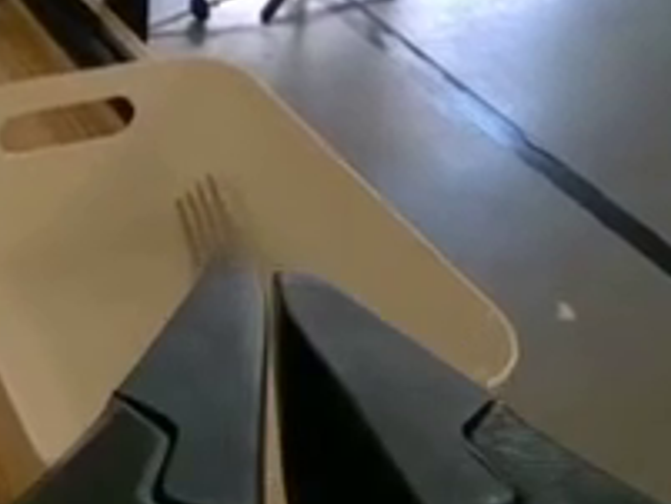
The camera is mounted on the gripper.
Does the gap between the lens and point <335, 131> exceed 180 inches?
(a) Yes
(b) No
b
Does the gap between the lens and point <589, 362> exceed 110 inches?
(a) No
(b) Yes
a
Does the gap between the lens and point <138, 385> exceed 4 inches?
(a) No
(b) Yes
a
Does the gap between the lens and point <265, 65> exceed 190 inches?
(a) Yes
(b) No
b
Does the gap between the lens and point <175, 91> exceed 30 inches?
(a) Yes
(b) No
b
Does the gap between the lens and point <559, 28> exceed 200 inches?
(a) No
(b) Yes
a
